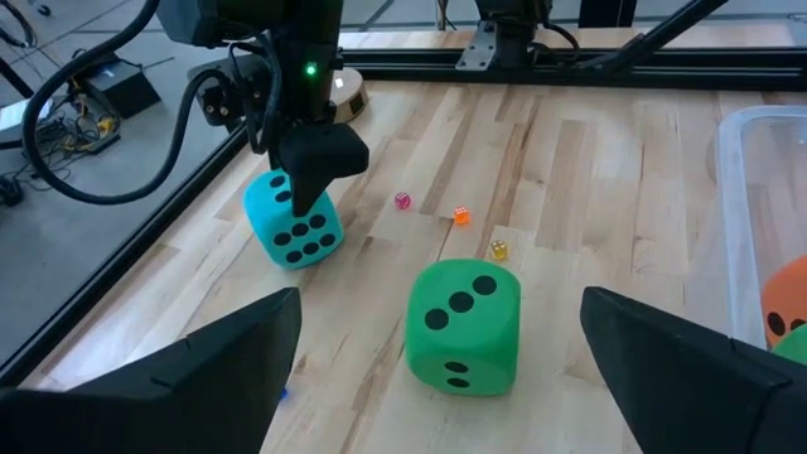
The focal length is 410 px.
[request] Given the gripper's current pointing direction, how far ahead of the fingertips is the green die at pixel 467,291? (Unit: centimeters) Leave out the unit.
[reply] 16.3
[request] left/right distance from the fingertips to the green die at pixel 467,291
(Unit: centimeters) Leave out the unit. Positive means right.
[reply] +3.2
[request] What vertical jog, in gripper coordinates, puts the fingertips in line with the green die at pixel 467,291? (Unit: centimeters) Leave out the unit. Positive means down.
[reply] +8.5
